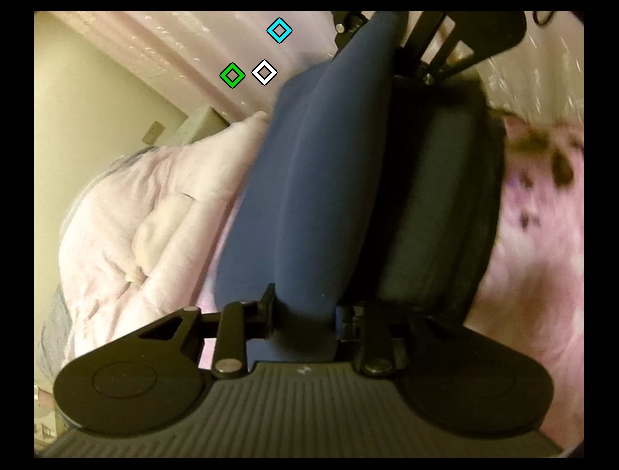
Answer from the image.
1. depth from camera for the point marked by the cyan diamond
The point marked by the cyan diamond sits about 603 millimeters away.
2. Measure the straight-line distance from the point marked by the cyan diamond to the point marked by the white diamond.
approx 207 millimeters
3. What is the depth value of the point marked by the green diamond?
I'd say 823 millimeters.
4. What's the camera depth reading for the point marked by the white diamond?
Roughly 793 millimeters from the viewpoint.
